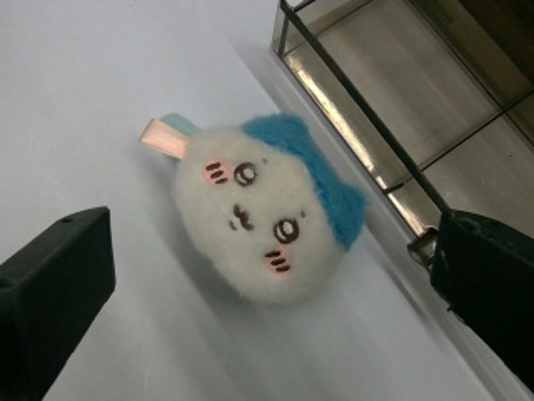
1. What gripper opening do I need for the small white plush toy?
6.3 cm
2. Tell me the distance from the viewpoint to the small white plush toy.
10.8 cm
